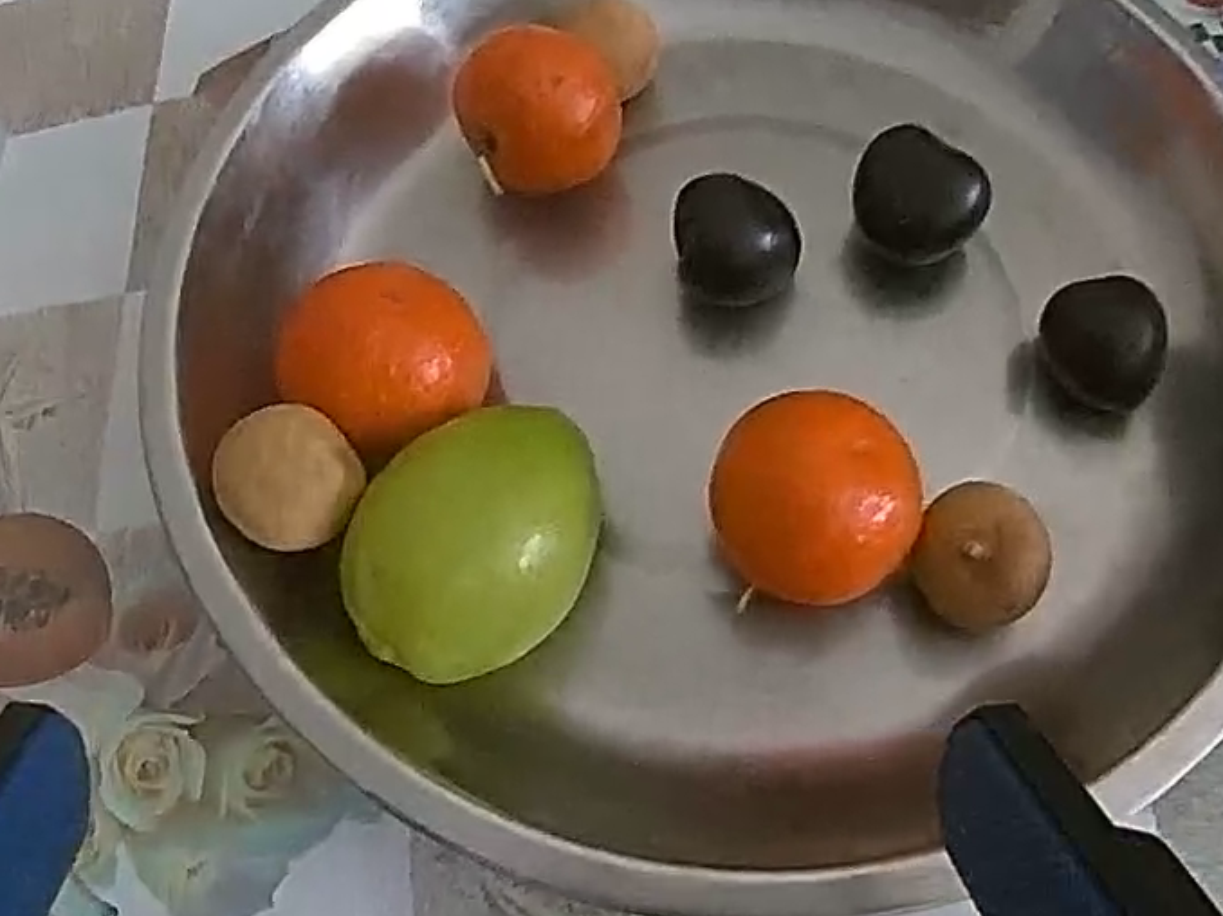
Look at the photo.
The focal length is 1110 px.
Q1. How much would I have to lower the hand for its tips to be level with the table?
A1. Approximately 61 mm.

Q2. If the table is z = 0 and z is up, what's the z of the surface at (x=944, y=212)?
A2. Approximately 19 mm.

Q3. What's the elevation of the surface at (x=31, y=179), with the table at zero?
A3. Approximately 0 mm.

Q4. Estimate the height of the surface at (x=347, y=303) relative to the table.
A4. Approximately 30 mm.

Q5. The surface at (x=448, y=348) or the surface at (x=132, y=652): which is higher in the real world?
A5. The surface at (x=448, y=348).

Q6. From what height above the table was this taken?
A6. Approximately 191 mm.

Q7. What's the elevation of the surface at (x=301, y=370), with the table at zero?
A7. Approximately 27 mm.

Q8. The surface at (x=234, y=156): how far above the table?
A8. Approximately 29 mm.

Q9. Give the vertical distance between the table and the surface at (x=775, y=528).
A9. Approximately 25 mm.

